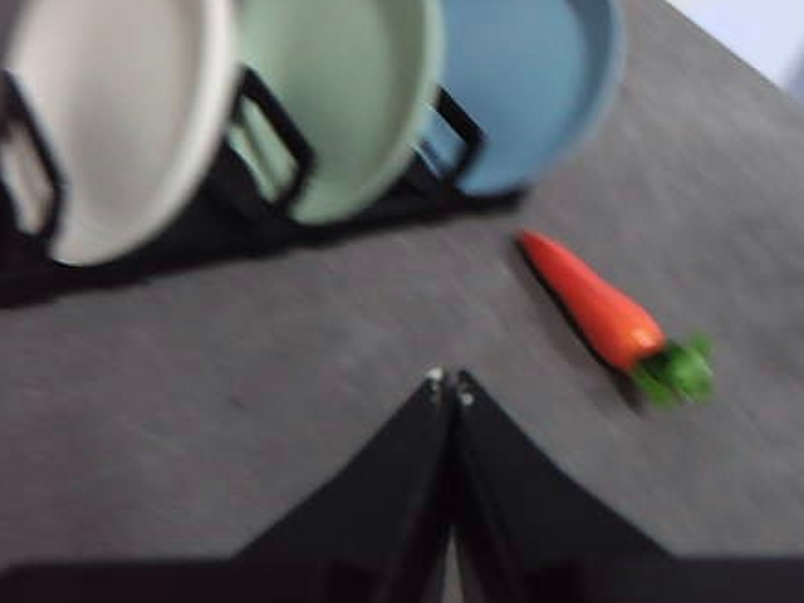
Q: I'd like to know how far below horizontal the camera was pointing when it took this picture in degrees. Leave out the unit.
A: 42
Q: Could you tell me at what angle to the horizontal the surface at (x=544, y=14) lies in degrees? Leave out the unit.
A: 65
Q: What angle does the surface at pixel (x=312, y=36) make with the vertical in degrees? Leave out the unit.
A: 21
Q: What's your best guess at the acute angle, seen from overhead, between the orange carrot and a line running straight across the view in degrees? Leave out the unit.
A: 54
